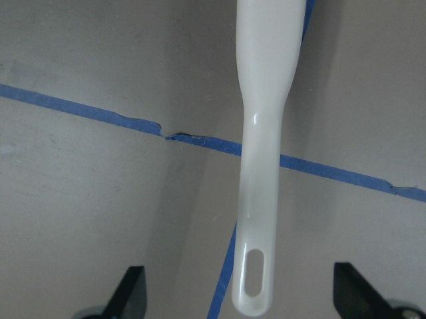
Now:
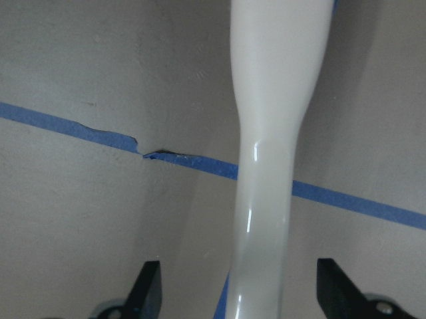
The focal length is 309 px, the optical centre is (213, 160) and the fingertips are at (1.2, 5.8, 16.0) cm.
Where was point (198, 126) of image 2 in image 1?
[209, 113]
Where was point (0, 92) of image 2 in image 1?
[54, 89]
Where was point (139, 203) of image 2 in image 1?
[161, 177]
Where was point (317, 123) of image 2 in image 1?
[298, 110]
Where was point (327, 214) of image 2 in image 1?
[308, 181]
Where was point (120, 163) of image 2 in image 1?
[146, 144]
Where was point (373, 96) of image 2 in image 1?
[339, 88]
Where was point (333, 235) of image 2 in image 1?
[315, 199]
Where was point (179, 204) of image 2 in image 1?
[193, 177]
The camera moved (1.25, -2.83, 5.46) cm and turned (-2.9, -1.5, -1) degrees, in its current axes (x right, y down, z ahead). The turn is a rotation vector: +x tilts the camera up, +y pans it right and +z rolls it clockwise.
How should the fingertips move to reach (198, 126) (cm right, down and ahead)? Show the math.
Same point in image 1: (209, 113)
Lens distortion: small
Without the rotation = (209, 113) rotated by (2.9, 1.5, 1) degrees = (218, 97)
Disparity in y = 97 - 126 = -29 px
Pixels from centre = 97 - 160 = -63 px
Depth = (focal length × move down - pixels from centre × move ahead) / disparity = (309 × (-2.83) - (-63) × 5.46) / (-29) = (-874.47 - (-343.98)) / (-29) = -530.49 / (-29) = 18.3 cm
Right of the camera = (x - centre x) × depth / focal length = (198 - 213) × 18.3 / 309 = -0.9 cm
Down from the camera = (y - centre y) × depth / focal length = (126 - 160) × 18.3 / 309 = -2.0 cm
From the fingertips = (right, down, depth) - fingertips = (-0.9, -2.0, 18.3) - (1.2, 5.8, 16.0) = (-2.1, -7.8, 2.3) cm
Would the fingertips close on that exact spot? no
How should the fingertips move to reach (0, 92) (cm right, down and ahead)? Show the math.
Same point in image 1: (54, 89)
Lens distortion: small
Without the rotation = (54, 89) rotated by (2.9, 1.5, 1) degrees = (63, 71)
Disparity in x = 63 - 0 = 63 px
Pixels from centre = 63 - 213 = -150 px
Depth = (focal length × move right - pixels from centre × move ahead) / disparity = (309 × 1.25 - (-150) × 5.46) / 63 = (386.25 - (-819)) / 63 = 1205.25 / 63 = 19.1 cm
Right of the camera = (x - centre x) × depth / focal length = (0 - 213) × 19.1 / 309 = -13.2 cm
Down from the camera = (y - centre y) × depth / focal length = (92 - 160) × 19.1 / 309 = -4.2 cm
From the fingertips = (right, down, depth) - fingertips = (-13.2, -4.2, 19.1) - (1.2, 5.8, 16.0) = (-14.4, -10.0, 3.1) cm
Would the fingertips close on that exact spot? no
